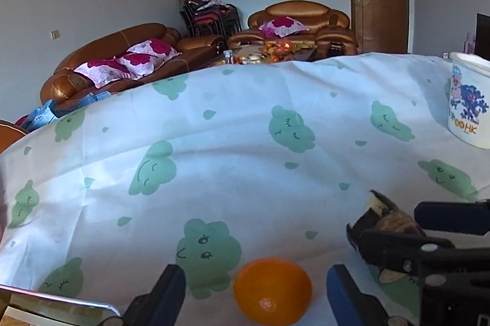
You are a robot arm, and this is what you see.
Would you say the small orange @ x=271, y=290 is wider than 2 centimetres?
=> yep
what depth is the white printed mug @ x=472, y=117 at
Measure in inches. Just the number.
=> 9.0
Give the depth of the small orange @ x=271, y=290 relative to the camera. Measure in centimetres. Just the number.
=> 12.4
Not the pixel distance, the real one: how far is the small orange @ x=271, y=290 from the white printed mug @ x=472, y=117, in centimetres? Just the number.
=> 29.1
